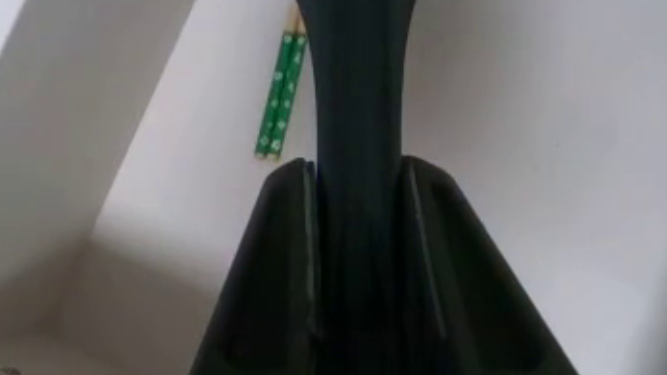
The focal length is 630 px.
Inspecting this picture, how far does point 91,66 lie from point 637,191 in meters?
0.29

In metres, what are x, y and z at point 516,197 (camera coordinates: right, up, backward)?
(0.101, -0.005, -0.351)

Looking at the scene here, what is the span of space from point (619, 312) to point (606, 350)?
0.072 ft

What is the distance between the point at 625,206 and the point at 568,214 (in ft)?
0.10

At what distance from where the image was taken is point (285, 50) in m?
0.36

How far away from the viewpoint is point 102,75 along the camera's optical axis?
0.31 m

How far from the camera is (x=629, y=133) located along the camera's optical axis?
1.134 ft

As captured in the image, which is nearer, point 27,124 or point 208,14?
point 27,124

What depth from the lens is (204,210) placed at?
14.42 inches

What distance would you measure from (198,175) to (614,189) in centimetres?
23.3

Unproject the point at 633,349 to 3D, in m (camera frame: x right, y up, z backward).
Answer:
(0.161, -0.087, -0.339)

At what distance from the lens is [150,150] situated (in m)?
0.37

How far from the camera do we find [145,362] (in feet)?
1.19

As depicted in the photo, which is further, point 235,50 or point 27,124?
point 235,50

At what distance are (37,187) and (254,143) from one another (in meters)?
0.12

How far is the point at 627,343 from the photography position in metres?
0.34

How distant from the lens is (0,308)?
12.22 inches

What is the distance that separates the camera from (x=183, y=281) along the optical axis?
1.195ft

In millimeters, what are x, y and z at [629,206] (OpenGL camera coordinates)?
(160, -10, -345)

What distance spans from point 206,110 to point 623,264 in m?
0.25
